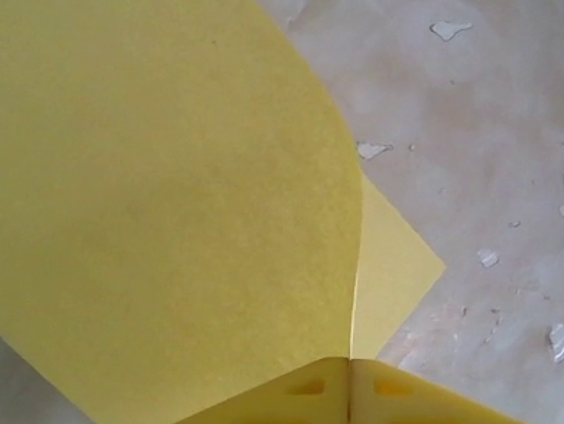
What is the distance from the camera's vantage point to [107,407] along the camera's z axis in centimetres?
14.8

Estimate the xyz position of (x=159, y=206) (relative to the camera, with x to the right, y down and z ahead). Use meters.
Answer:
(-0.031, -0.002, 0.152)

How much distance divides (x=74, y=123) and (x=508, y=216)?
13.7cm

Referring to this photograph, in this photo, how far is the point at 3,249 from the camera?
0.14 meters

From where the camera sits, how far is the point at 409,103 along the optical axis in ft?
0.59

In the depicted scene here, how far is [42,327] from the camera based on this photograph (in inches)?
5.70

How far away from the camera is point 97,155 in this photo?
14.9 centimetres

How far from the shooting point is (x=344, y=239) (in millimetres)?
166

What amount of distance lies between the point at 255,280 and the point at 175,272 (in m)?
0.02

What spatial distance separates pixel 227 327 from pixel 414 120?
0.09m

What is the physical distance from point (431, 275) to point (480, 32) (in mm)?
86

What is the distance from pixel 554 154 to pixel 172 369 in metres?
0.15

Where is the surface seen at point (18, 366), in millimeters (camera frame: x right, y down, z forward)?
(-63, 37, 146)

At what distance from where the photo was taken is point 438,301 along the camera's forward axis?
17.9cm

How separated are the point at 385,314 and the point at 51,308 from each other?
0.09m

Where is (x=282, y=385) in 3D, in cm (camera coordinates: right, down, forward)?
(0.0, 2.5, 8.3)

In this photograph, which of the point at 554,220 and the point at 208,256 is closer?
the point at 208,256

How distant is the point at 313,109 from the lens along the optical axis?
6.63 inches

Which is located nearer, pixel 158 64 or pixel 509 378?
pixel 158 64

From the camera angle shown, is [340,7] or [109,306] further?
[340,7]

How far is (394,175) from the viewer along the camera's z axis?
0.580ft
